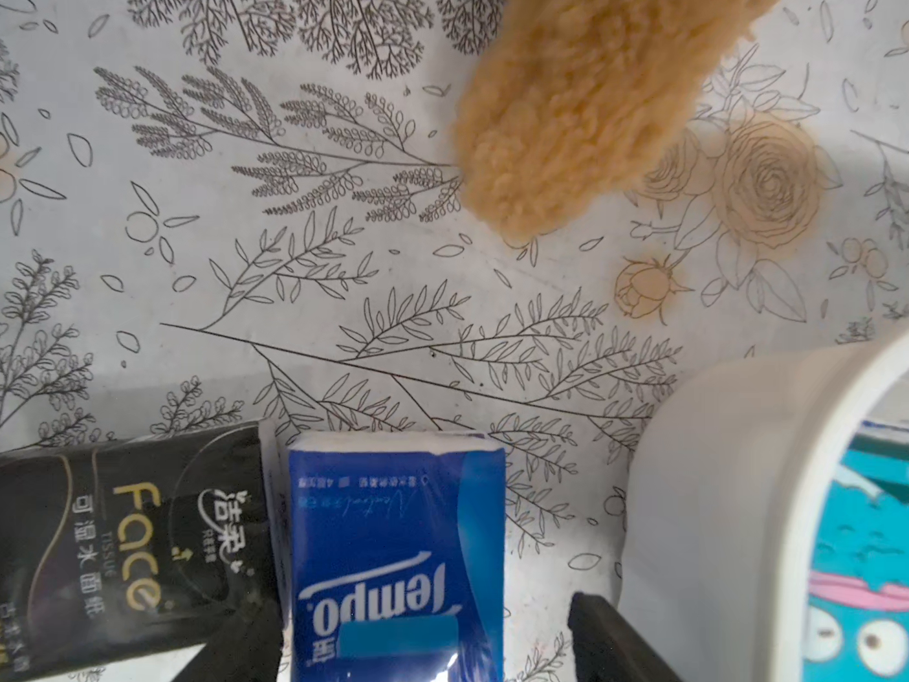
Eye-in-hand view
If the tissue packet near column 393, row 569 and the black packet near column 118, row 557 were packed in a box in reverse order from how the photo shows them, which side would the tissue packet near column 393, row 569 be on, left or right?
Left
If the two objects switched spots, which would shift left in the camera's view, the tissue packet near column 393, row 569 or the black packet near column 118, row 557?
The tissue packet
